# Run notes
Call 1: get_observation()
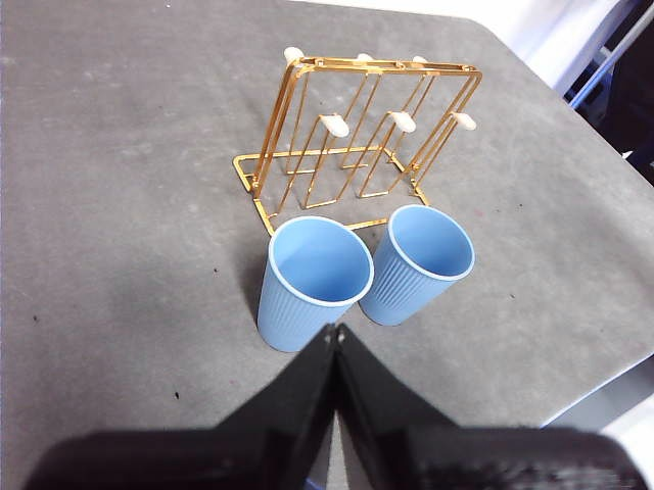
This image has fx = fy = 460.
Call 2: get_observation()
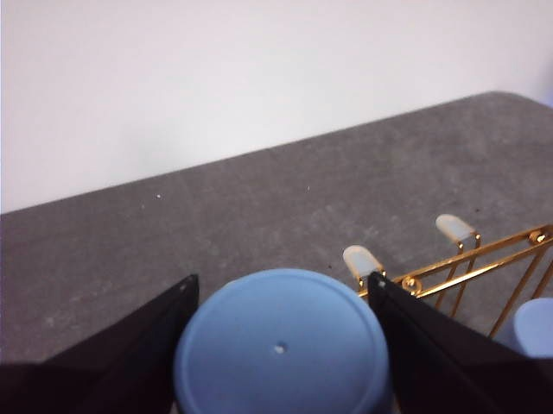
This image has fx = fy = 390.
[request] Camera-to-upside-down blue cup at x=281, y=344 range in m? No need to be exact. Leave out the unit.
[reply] 0.10
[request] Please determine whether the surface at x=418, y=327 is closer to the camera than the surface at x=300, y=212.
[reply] Yes.
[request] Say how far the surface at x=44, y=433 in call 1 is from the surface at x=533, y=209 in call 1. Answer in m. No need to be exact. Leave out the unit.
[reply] 0.64
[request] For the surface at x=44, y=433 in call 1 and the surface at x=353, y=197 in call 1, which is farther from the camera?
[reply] surface at x=353, y=197 in call 1
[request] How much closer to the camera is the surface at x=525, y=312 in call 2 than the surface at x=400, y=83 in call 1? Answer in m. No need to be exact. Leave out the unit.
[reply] 0.56
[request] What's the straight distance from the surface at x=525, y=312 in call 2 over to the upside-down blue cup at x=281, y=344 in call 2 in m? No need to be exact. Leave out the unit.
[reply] 0.19
